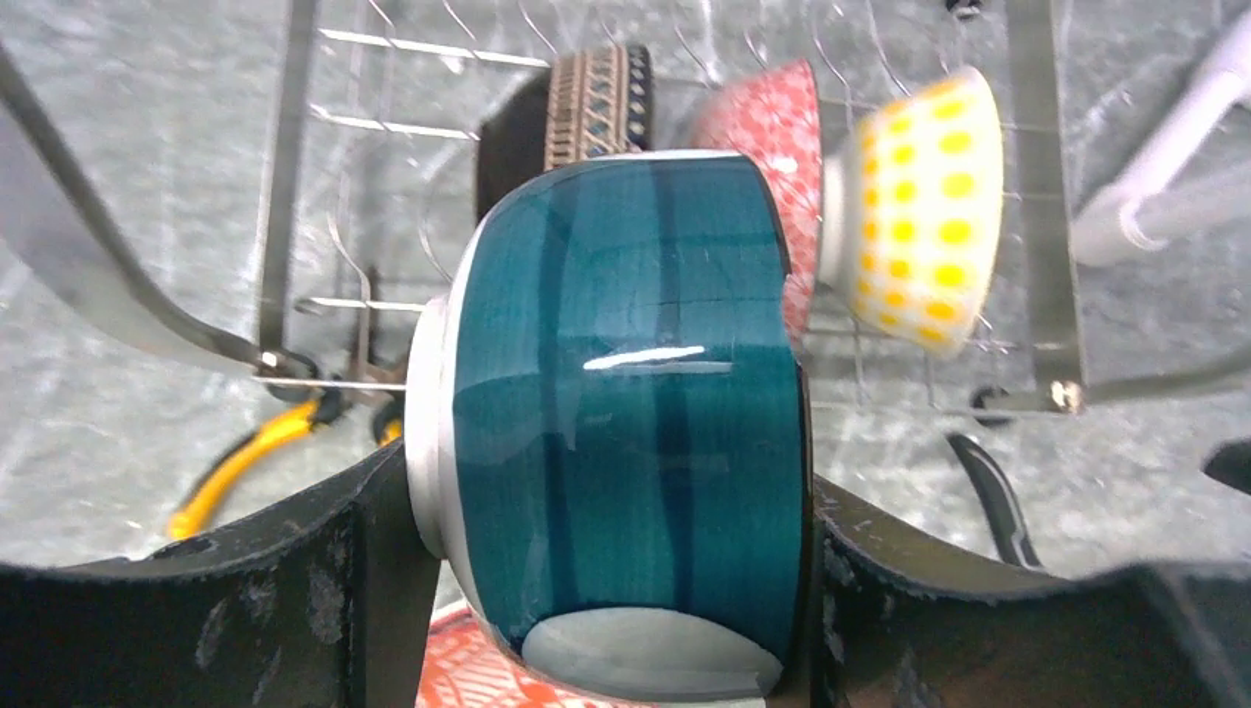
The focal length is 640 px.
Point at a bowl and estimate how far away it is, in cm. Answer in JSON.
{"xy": [913, 173], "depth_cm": 23.3}
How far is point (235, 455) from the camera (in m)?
0.286
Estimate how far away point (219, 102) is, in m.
0.320
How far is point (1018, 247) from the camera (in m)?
0.391
